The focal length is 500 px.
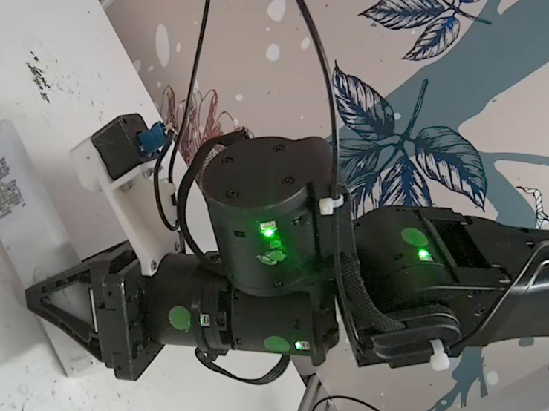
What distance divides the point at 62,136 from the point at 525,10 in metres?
0.61

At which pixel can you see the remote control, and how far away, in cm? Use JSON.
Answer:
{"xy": [1, 191], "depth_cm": 35.1}

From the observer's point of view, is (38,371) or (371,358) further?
(38,371)

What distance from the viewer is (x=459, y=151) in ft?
2.49

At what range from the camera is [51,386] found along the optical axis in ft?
1.10

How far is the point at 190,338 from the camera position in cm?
30.5

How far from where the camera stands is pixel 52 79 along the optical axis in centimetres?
55.2

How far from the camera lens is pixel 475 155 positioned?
2.470 feet

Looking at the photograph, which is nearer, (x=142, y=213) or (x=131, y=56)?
(x=142, y=213)

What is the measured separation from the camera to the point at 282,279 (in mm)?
262

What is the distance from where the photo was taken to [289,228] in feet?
0.80

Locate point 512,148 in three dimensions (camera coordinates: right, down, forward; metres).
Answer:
(0.311, -0.069, 0.742)

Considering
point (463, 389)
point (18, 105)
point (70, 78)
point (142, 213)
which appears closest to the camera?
point (142, 213)

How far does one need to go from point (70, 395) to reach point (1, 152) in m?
0.18

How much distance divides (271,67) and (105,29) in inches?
10.58

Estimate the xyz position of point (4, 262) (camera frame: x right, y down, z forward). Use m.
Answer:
(-0.208, 0.041, 0.354)

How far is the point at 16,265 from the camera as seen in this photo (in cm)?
34.5

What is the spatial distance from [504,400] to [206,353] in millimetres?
285
